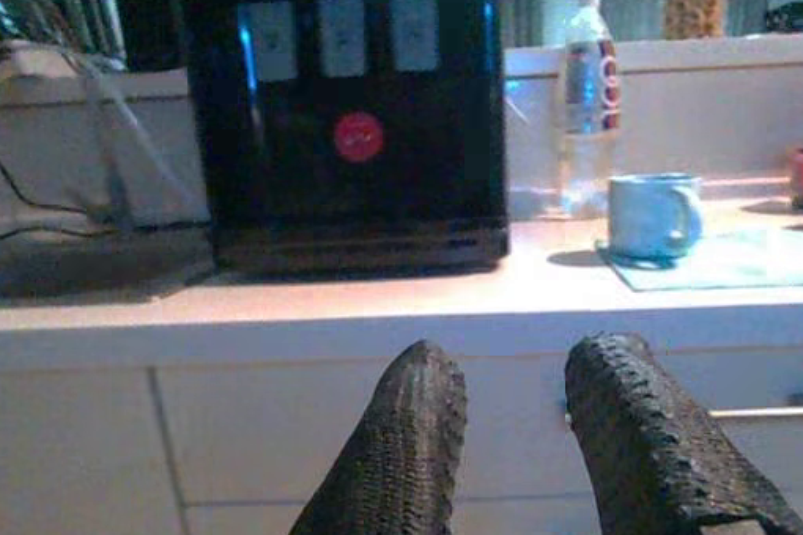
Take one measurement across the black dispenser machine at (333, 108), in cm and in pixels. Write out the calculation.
Physical size ~ 27.4 cm
Endpoints: (195, 113), (502, 102)
Apparent size = sqrt((502 - 195)**2 + (113 - 102)**2) = 307 px
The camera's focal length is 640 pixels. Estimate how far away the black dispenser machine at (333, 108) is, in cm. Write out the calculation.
Distance from the camera = focal length * physical size / apparent size = 640 * 27.4 / 307 = 57.1 cm
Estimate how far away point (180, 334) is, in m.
0.459
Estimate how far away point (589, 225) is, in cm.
78.8
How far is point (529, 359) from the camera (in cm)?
45.6
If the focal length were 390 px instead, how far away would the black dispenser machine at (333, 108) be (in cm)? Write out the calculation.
Distance from the camera = focal length * physical size / apparent size = 390 * 27.4 / 307 = 34.8 cm
